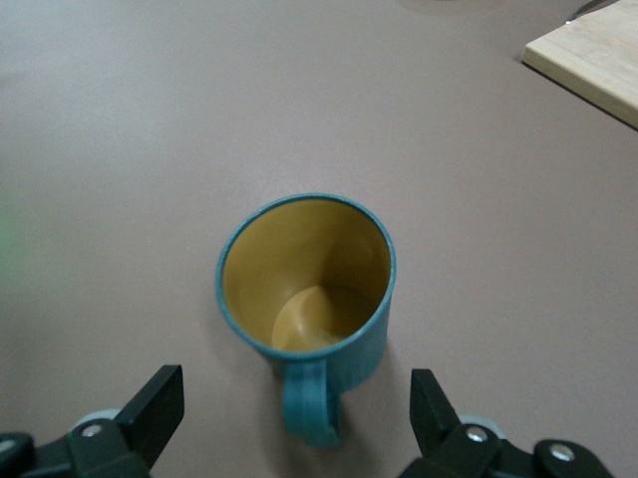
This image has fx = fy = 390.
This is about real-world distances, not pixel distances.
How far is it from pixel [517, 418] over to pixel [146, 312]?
0.252 m
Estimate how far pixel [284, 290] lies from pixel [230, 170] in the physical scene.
0.145 m
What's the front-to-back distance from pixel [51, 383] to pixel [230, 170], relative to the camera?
0.091 m
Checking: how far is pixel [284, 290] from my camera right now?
0.259 m
